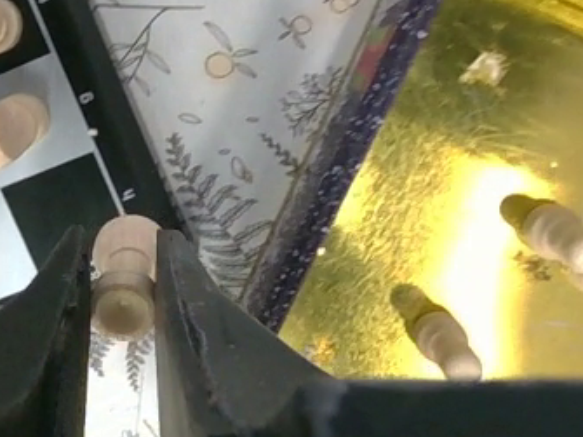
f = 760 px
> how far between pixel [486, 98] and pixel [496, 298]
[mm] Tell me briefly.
The distance from pixel [486, 98] to pixel [496, 298] is 64 millimetres.
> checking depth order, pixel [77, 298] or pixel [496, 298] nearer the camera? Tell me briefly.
Between pixel [77, 298] and pixel [496, 298], the one closer to the camera is pixel [77, 298].
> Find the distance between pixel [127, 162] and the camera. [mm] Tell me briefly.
The depth of pixel [127, 162] is 220 millimetres.
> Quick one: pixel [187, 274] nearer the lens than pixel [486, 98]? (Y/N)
Y
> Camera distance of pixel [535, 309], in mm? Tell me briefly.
Measured from the camera, pixel [535, 309] is 260 millimetres away.
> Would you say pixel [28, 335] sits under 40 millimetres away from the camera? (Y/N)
N
